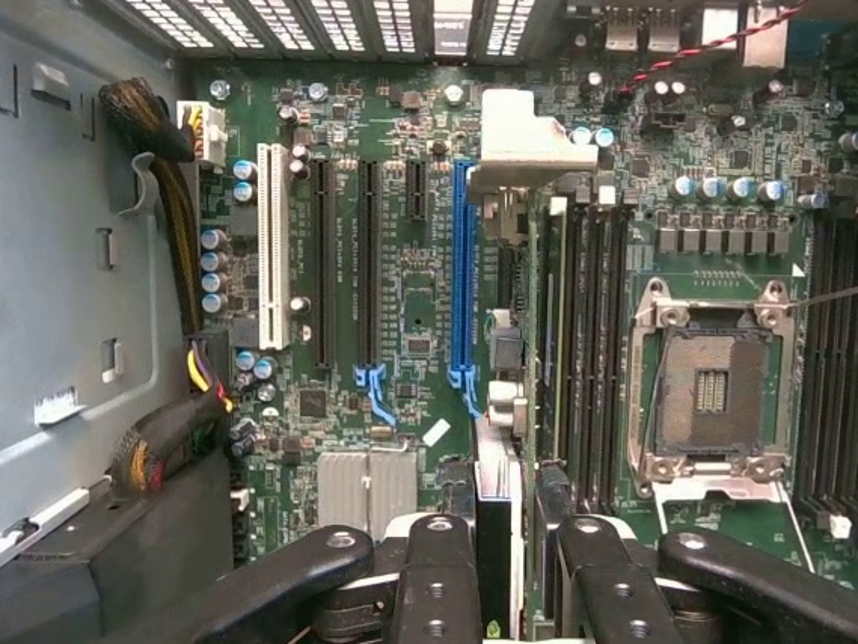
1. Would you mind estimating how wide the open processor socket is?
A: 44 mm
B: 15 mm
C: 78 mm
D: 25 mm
C
